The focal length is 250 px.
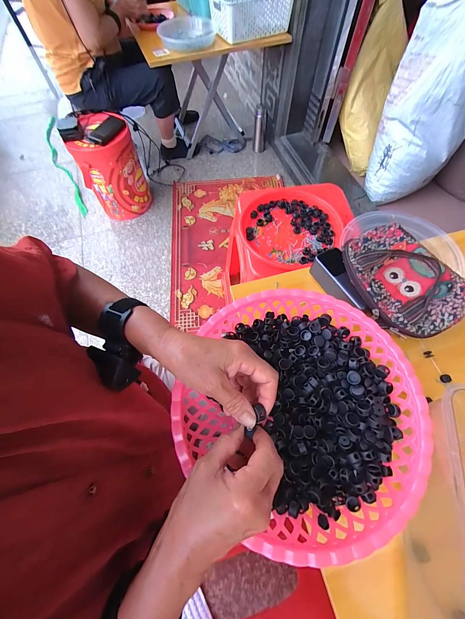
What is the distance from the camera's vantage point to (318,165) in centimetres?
137.0

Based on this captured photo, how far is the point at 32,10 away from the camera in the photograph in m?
0.87

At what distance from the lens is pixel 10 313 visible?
0.20m

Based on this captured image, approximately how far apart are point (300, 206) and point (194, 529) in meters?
0.64

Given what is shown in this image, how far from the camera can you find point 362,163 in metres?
1.35

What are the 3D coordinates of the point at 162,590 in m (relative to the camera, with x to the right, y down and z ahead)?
(-0.054, 0.218, 0.197)

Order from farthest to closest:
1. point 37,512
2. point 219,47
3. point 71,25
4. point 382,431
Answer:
point 219,47
point 71,25
point 382,431
point 37,512

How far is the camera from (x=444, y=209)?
4.355 feet

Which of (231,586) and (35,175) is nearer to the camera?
(231,586)

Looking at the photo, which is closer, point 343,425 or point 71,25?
point 343,425

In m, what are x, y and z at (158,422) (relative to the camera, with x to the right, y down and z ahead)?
(-0.101, 0.153, 0.344)

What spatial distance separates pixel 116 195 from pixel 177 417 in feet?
3.70

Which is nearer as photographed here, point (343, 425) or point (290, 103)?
point (343, 425)

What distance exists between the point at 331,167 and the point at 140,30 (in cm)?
103.0

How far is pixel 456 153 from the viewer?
1.12 meters

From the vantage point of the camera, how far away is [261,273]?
0.57 meters

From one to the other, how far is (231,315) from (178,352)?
0.14 metres

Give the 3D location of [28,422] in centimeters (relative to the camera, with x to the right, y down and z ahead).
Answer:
(-14.4, 8.0, 17.9)

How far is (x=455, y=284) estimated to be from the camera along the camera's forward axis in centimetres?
42.8

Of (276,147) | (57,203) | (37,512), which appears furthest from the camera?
(276,147)

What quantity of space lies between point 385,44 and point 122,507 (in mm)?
1814

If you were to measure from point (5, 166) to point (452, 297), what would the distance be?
2106 mm

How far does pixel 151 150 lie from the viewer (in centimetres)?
141.6
